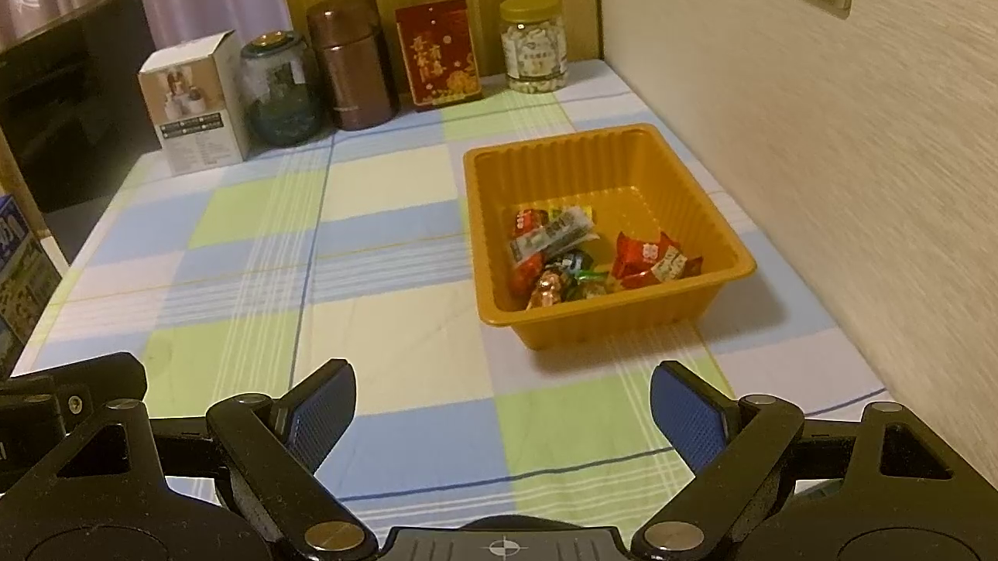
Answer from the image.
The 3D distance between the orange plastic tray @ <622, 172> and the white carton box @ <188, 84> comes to 62 centimetres.
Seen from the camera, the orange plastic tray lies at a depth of 64 centimetres.
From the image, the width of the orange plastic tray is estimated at 22 centimetres.
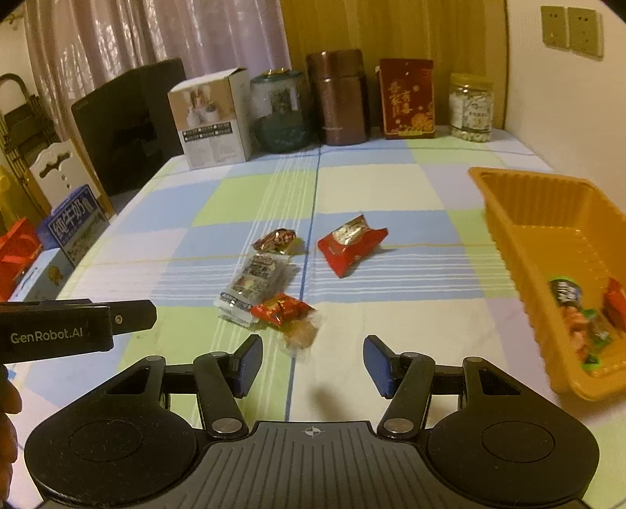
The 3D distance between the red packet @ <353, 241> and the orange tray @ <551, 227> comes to 27 centimetres.
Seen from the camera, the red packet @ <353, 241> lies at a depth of 28 centimetres.
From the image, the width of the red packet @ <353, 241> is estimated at 4 centimetres.
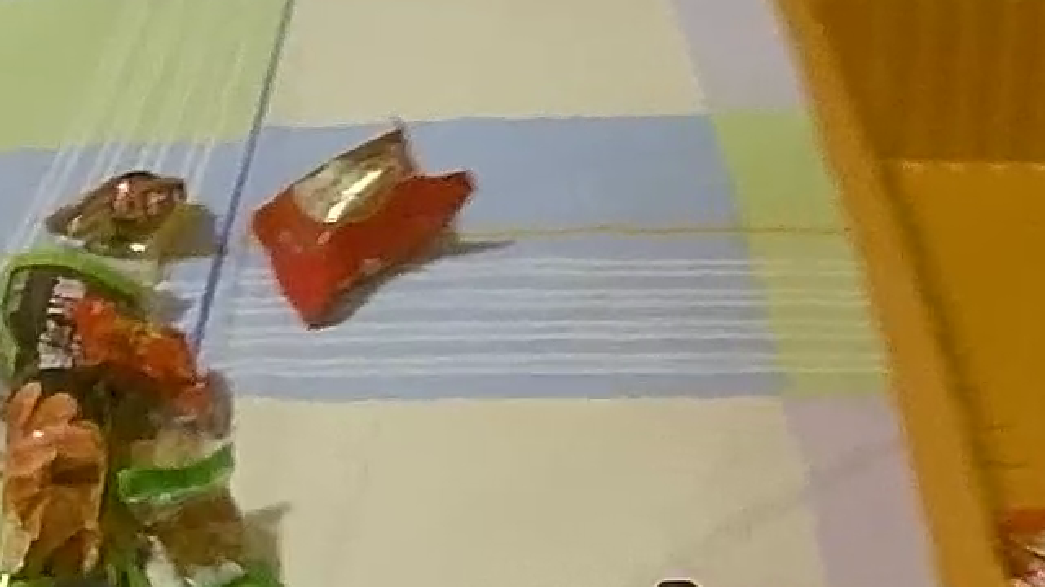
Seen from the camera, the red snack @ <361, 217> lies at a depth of 37 centimetres.
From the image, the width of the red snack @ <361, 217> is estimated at 4 centimetres.
